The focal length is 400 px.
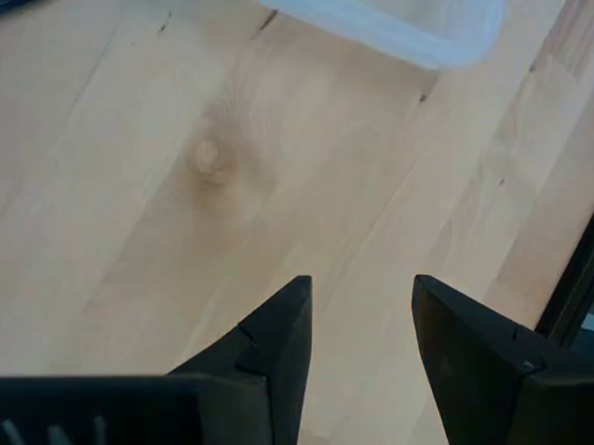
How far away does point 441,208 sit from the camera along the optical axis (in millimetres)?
224

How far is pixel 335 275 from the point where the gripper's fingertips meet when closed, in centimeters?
10.5

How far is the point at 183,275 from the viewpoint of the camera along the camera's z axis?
0.197 metres

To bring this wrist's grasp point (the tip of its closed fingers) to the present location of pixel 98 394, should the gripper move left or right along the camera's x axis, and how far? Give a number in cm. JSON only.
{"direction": "left", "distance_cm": 3.4}

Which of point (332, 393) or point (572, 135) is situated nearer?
point (332, 393)

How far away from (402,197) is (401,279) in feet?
0.153

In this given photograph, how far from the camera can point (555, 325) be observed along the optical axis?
242mm

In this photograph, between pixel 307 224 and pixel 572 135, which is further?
pixel 572 135

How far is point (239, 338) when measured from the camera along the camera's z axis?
7.0cm

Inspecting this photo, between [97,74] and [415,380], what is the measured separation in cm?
22.8

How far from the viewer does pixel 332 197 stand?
209mm

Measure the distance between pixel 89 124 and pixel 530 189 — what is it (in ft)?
0.794

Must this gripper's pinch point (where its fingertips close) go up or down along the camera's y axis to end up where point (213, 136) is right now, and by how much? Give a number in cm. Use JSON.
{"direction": "up", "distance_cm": 6.1}

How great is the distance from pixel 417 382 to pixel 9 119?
24.3 centimetres

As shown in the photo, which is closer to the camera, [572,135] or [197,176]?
[197,176]

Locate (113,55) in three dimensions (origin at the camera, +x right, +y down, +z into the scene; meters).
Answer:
(-0.081, -0.074, 0.182)

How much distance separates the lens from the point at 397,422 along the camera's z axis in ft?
0.754

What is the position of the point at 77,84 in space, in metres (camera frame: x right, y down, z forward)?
(-0.095, -0.060, 0.180)

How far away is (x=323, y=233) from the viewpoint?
0.210m

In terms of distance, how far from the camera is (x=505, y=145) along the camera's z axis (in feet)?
0.754

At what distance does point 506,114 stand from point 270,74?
0.460ft

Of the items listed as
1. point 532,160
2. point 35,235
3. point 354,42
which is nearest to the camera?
point 35,235

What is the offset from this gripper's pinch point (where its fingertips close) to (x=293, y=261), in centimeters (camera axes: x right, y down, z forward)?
(-1.9, 0.0, 9.9)

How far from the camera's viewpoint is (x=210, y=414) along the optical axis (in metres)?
0.038

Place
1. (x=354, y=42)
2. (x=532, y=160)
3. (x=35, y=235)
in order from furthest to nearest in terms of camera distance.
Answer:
(x=532, y=160) > (x=354, y=42) > (x=35, y=235)

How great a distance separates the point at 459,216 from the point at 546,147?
0.074 metres

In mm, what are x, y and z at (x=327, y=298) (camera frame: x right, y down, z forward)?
(17, 41, 214)
